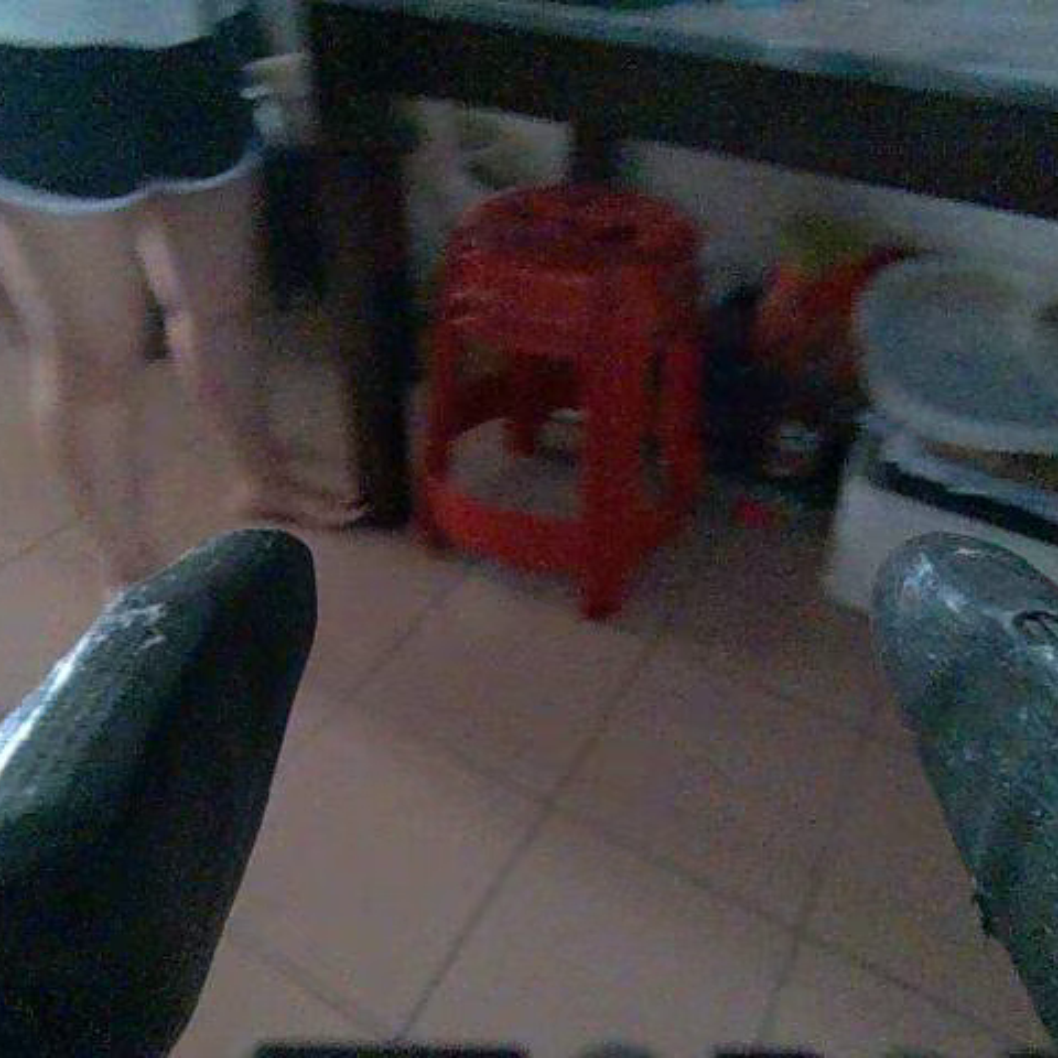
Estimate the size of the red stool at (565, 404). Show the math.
True size: about 44.4 cm
Opposite edges: (552, 570), (584, 188)
Size in the image = sqrt((584 - 552)^2 + (570 - 188)^2) = 383 px
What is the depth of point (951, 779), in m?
0.083
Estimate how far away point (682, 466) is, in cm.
115.3
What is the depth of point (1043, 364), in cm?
106.3
